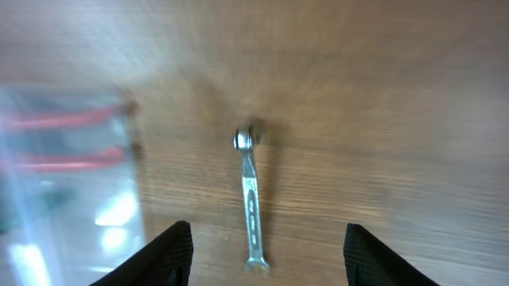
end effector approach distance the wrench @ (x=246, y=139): 10 centimetres.
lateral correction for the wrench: Left.
